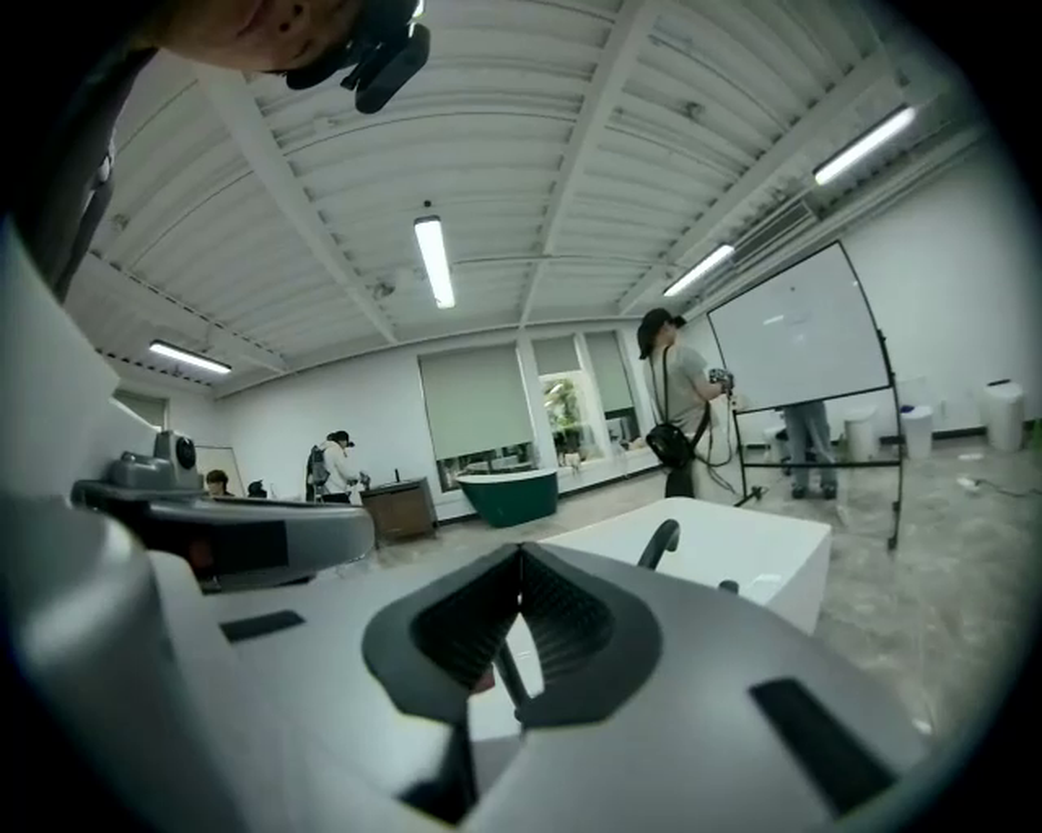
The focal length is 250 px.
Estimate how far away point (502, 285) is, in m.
2.797
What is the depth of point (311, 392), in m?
3.118
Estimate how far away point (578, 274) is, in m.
2.795
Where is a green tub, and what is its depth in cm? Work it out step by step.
Location: (526, 495)
Endpoints: (471, 502), (557, 495)
Span in the image = √((557 − 471)² + (502 − 495)²) = 86 px
Actual span ≈ 102.6 cm
Distance = focal length × actual span / span in the image = 250 × 102.6 / 86 = 298.3 cm
